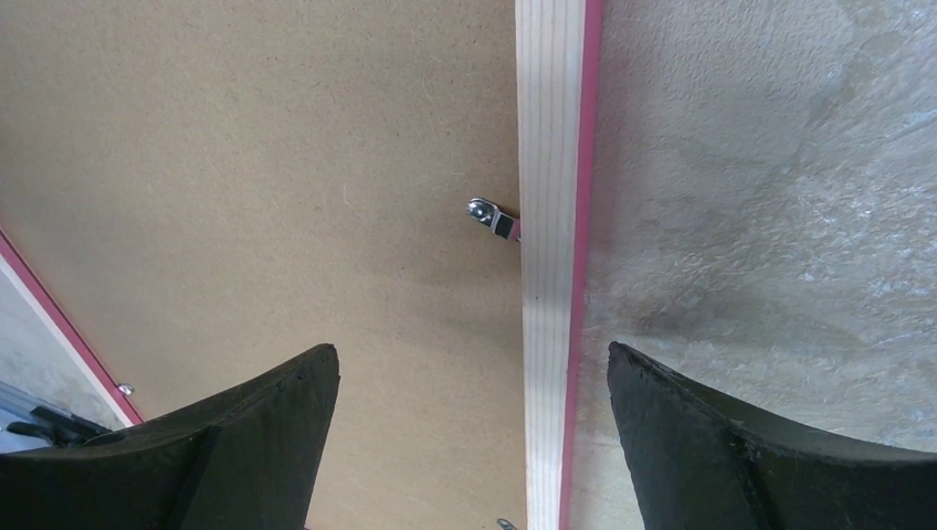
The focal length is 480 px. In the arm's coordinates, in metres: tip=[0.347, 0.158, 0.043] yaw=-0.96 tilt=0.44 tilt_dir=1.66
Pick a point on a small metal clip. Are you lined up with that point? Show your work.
Small metal clip: pixel (483, 209)
Spot straight below the gripper: (497, 311)
Error right in the picture: about -0.004 m
Error up in the picture: about 0.042 m
Picture right, in the arm's axes = (cos(yaw), sin(yaw)) = (cos(-0.96), sin(-0.96)) = (0.574, -0.819)
Picture up, in the arm's axes = (-sin(yaw), cos(yaw)) = (0.819, 0.574)
Move = error right * picture right + error up * picture up = -0.004 * (0.574, -0.819) + 0.042 * (0.819, 0.574) = (0.032, 0.027) m
Goal = tip + move = (0.347, 0.158) + (0.032, 0.027) = (0.379, 0.185) m
Length of the move = sqrt(0.032^2 + 0.027^2) = 0.042 m
Lined up (within 0.02 m)? 0.042 >= 0.02, so no
